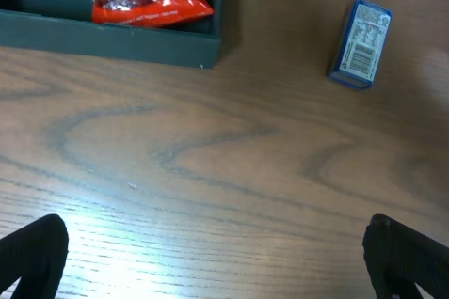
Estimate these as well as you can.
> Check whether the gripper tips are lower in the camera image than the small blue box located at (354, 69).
yes
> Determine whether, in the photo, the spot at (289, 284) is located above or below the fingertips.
below
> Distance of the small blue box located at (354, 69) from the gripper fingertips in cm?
24.2
